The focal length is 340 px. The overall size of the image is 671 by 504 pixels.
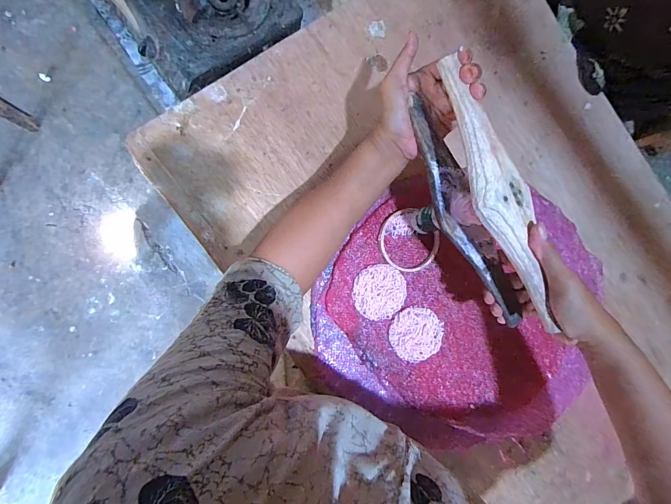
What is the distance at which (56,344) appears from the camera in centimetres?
126.2

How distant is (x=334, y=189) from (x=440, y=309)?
0.243 m

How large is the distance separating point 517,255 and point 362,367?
25.2 cm

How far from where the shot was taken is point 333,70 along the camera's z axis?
481 millimetres

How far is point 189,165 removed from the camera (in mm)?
454

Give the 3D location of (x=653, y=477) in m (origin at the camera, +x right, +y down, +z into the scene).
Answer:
(0.291, 0.205, 0.313)

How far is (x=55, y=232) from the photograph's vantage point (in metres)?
1.316

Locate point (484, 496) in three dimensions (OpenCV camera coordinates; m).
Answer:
(0.221, 0.362, 0.508)

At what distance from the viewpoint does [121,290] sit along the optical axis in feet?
4.301

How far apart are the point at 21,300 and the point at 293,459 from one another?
155.5 centimetres

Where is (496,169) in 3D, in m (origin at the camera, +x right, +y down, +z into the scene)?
(0.156, -0.080, 0.332)

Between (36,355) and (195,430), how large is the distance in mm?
1491

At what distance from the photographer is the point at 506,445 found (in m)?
0.516

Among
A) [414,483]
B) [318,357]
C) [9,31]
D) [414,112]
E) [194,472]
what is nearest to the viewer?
[194,472]

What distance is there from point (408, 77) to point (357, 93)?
120 millimetres

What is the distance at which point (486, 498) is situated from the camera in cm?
50.7

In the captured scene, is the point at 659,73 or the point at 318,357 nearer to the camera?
the point at 318,357

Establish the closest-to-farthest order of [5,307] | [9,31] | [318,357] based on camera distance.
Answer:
[318,357]
[5,307]
[9,31]

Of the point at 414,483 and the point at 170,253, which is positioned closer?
the point at 414,483

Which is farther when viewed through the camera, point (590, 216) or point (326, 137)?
point (590, 216)

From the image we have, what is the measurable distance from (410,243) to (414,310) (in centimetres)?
9.5

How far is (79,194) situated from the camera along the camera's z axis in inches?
52.31

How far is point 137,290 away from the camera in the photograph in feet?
4.354
